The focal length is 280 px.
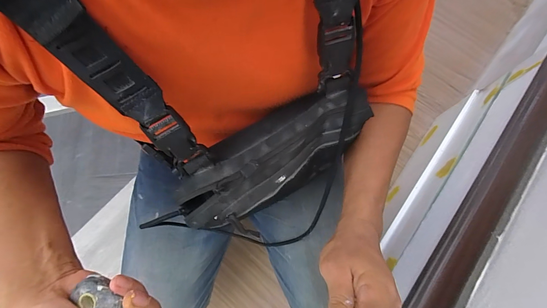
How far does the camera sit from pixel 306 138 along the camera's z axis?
0.987 feet

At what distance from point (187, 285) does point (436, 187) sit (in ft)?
1.684

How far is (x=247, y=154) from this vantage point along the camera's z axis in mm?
288

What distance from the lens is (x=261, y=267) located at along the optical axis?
2.442ft

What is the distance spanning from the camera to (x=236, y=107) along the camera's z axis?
31.0 cm

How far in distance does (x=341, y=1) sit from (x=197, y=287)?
20.22 inches

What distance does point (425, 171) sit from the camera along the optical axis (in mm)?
646

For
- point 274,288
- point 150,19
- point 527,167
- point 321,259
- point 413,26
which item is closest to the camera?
point 150,19

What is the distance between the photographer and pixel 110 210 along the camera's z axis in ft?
2.493

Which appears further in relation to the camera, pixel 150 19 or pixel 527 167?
pixel 527 167

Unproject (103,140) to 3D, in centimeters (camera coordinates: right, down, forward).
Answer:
(-50.6, -4.0, 81.8)

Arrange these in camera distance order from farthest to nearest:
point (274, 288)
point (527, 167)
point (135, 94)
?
1. point (274, 288)
2. point (527, 167)
3. point (135, 94)

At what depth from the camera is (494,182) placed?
1.320 ft

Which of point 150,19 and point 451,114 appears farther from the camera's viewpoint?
point 451,114

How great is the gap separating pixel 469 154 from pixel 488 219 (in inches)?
8.58

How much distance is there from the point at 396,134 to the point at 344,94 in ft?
0.381

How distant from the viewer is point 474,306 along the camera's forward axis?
27.8cm

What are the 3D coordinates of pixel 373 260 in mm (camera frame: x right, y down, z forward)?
(91, 97, 251)

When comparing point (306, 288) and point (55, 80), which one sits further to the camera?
point (306, 288)

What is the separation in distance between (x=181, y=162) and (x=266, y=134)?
90 millimetres

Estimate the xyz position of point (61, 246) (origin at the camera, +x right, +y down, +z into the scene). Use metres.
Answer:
(-0.201, 0.087, 0.261)

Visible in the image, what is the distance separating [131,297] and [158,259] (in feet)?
0.931

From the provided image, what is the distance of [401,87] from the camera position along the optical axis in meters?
0.356
